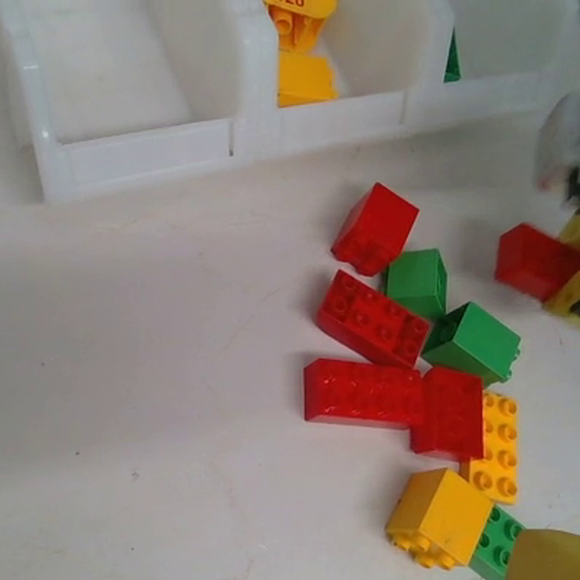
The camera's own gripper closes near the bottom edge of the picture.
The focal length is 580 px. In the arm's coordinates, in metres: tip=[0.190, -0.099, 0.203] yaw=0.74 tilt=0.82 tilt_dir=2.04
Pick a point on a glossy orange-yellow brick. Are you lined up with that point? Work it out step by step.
Glossy orange-yellow brick: pixel (437, 520)
Spot straight below the gripper: (105, 554)
Error right in the image ≈ 0.161 m
Error up in the image ≈ 0.014 m
Image right, in the arm's axes = (cos(yaw), sin(yaw)) = (cos(0.74), sin(0.74)) = (0.738, 0.674)
Image up, in the arm's axes = (-sin(yaw), cos(yaw)) = (-0.674, 0.738)
Move = error right · image right + error up · image up = 0.161 · (0.738, 0.674) + 0.014 · (-0.674, 0.738) = (0.109, 0.119) m
Target = tip + move = (0.190, -0.099) + (0.109, 0.119) = (0.299, 0.020) m
Length of the move = √(0.109² + 0.119²) = 0.161 m
Lined up (within 0.02 m)? 0.161 ≥ 0.02, so no
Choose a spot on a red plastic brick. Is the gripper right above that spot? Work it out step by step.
Red plastic brick: pixel (344, 392)
Spot straight below the gripper: (105, 554)
Error right in the image ≈ 0.120 m
Error up in the image ≈ 0.080 m
Image right, in the arm's axes = (cos(yaw), sin(yaw)) = (cos(0.74), sin(0.74)) = (0.738, 0.674)
Image up, in the arm's axes = (-sin(yaw), cos(yaw)) = (-0.674, 0.738)
Move = error right · image right + error up · image up = 0.120 · (0.738, 0.674) + 0.080 · (-0.674, 0.738) = (0.035, 0.140) m
Target = tip + move = (0.190, -0.099) + (0.035, 0.140) = (0.225, 0.041) m
Length of the move = √(0.035² + 0.140²) = 0.144 m
Lined up (within 0.02 m)? 0.144 ≥ 0.02, so no
